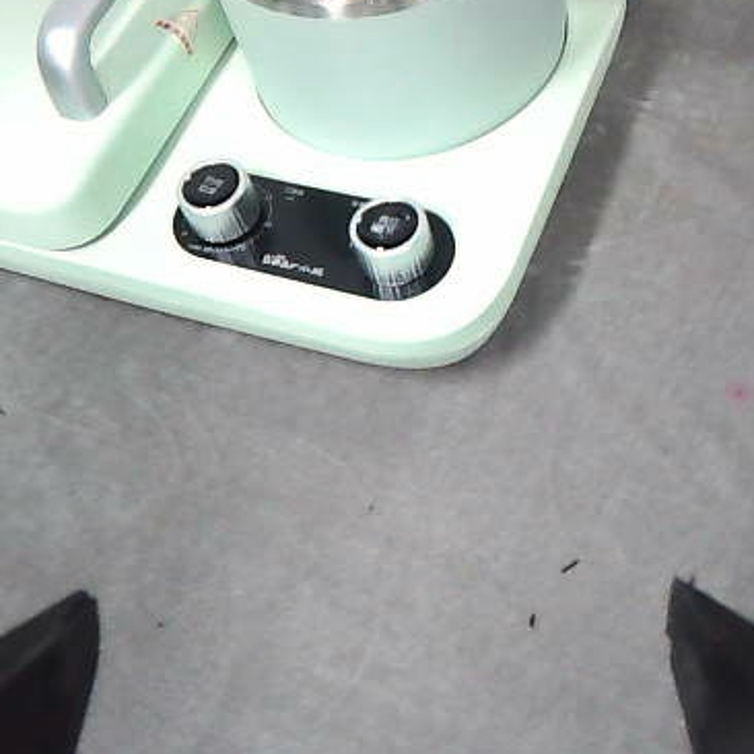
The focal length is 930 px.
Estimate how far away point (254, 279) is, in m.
0.404
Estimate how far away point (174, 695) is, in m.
0.376
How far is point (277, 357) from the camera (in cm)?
44.8
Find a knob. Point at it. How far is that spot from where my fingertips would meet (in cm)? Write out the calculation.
Where the fingertips would meet: pixel (386, 619), depth ≈ 12.3 cm
Knob: pixel (219, 194), depth ≈ 40.6 cm
Ahead = object depth − fingertip depth = 40.6 − 12.3 = 28.3 cm
Right of the fingertips ≈ -7.1 cm
Down from the fingertips ≈ -11.8 cm
Total distance = √(ahead² + right² + down²) = √(28.3² + (-7.1)² + (-11.8)²) = 31.5 cm
